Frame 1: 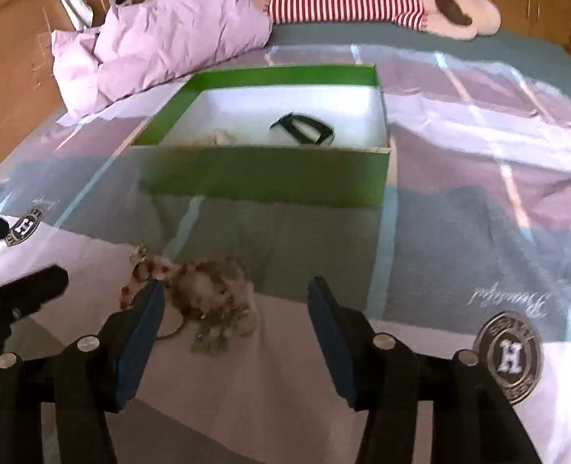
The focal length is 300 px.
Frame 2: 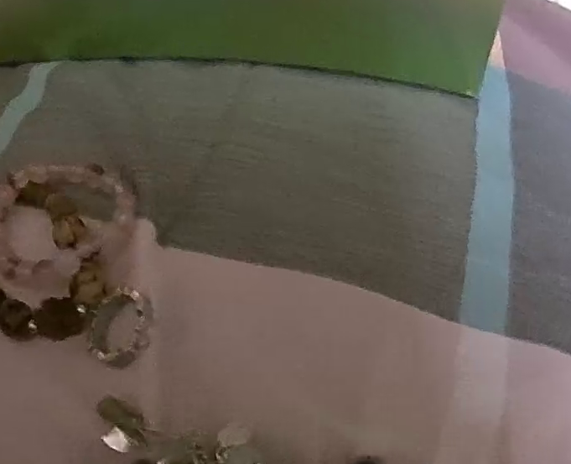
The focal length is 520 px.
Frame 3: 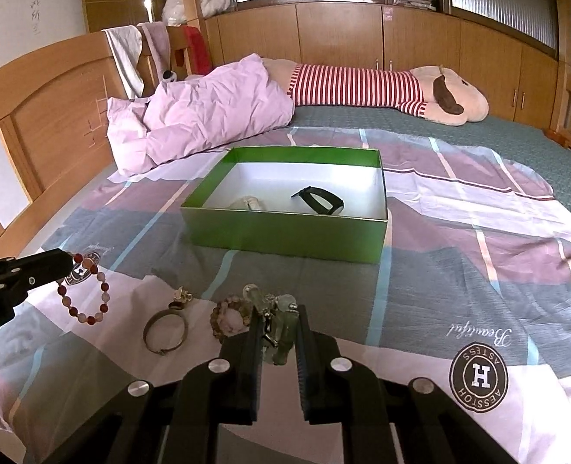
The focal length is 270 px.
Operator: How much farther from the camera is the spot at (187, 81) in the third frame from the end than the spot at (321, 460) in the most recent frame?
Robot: 22.5 cm
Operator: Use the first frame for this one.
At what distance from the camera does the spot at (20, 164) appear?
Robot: 45.5 cm
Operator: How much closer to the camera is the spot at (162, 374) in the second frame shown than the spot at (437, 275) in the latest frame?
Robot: 17.7 cm
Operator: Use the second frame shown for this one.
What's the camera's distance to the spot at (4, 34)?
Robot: 22.0 cm
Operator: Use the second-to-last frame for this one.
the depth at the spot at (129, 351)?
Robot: 13.4 cm
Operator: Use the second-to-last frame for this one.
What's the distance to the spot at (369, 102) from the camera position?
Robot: 20.7 cm
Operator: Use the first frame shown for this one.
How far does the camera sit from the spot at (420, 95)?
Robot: 44.0 cm
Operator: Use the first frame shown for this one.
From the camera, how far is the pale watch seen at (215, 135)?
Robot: 35.0 cm
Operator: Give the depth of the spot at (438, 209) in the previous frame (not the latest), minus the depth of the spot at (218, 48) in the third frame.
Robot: -90.1 cm
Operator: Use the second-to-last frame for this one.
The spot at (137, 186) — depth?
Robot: 17.4 cm
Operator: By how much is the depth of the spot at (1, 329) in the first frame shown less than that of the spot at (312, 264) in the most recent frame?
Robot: 26.9 cm
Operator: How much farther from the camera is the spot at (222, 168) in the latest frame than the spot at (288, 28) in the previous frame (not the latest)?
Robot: 25.5 cm
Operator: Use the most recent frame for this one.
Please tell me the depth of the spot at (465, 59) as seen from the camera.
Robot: 84.5 cm
